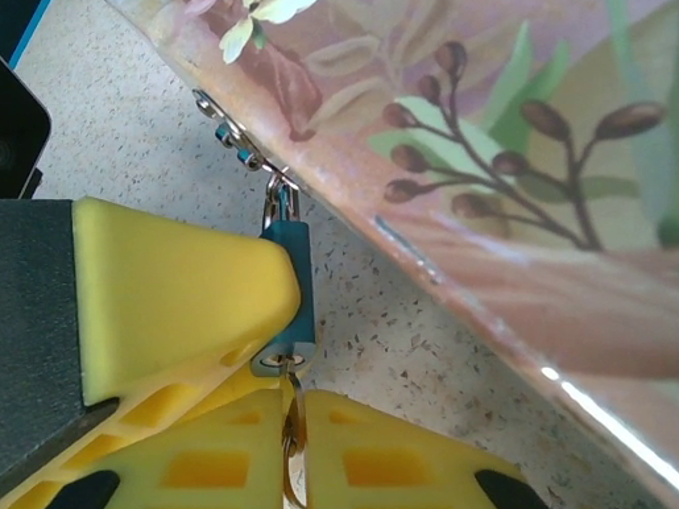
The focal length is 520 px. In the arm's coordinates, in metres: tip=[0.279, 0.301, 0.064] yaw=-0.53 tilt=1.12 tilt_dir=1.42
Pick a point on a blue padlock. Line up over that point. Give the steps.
Blue padlock: at (294, 344)
Where the gripper would land: (294, 417)
Gap right in the image ≈ 0.003 m
Gap up in the image ≈ 0.012 m
Image right, in the arm's axes = (cos(yaw), sin(yaw)) = (cos(-0.53), sin(-0.53)) = (0.863, -0.506)
Image up, in the arm's axes = (-sin(yaw), cos(yaw)) = (0.506, 0.863)
Move = gap right · image right + gap up · image up = 0.003 · (0.863, -0.506) + 0.012 · (0.506, 0.863) = (0.009, 0.009) m
New position = tip + move = (0.279, 0.301) + (0.009, 0.009) = (0.288, 0.310) m
Distance to move = √(0.009² + 0.009²) = 0.013 m
Lined up to begin with (within 0.02 m)? 0.013 < 0.02, so yes
